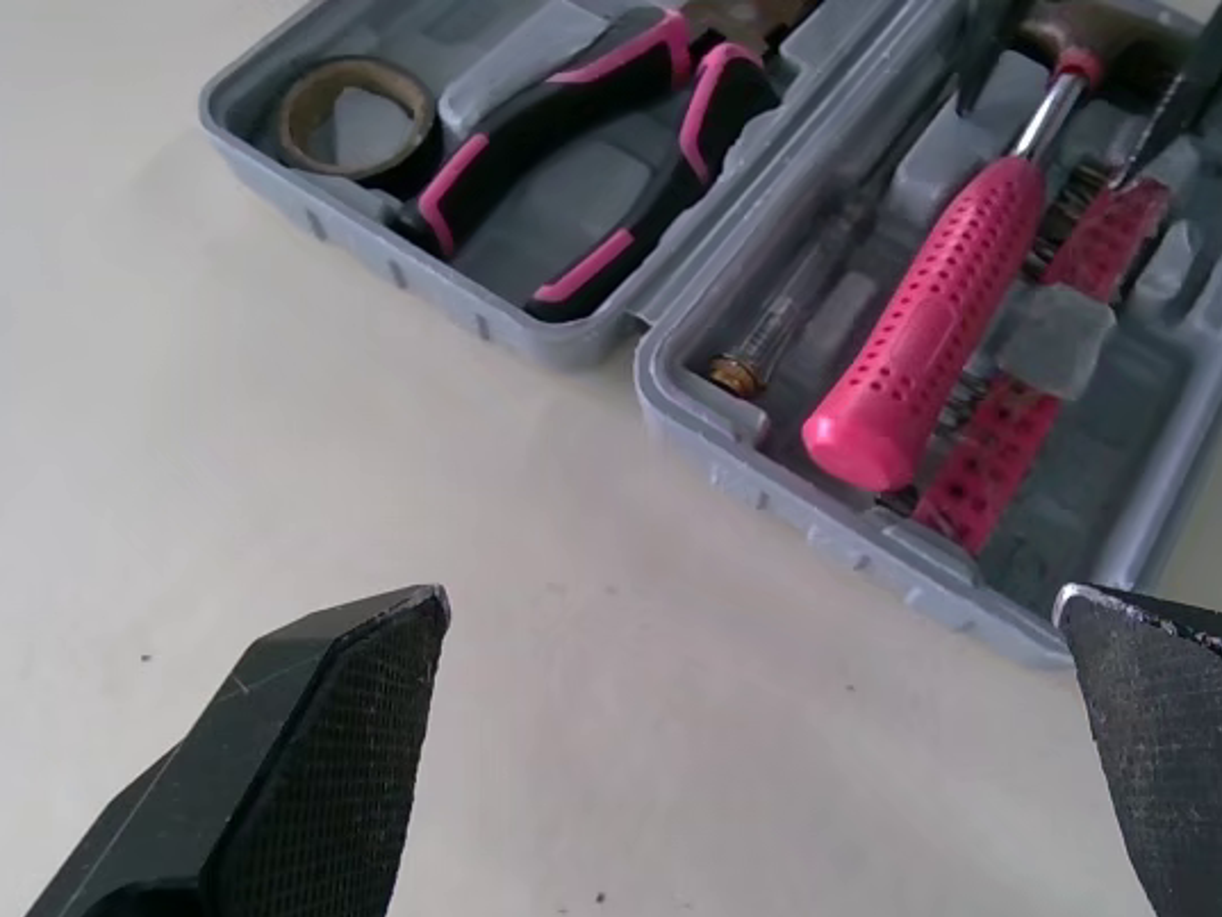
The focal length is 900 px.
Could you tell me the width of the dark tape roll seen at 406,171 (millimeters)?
Approximately 41 mm.

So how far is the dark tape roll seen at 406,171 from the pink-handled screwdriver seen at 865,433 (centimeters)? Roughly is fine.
They're about 13 cm apart.

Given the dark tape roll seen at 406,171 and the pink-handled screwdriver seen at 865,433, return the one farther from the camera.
The dark tape roll is farther.

